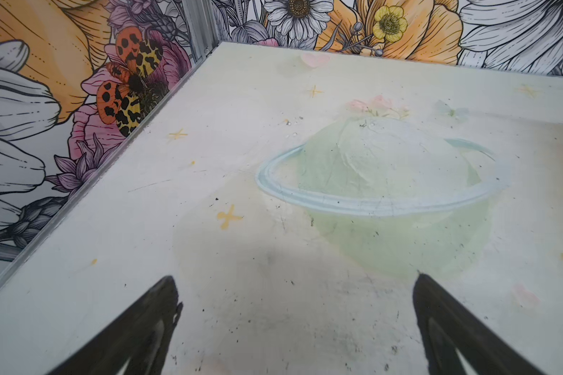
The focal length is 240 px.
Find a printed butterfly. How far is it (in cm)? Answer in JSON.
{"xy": [127, 101], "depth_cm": 35.3}
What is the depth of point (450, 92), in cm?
36.4
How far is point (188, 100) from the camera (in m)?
0.346
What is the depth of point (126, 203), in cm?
23.7
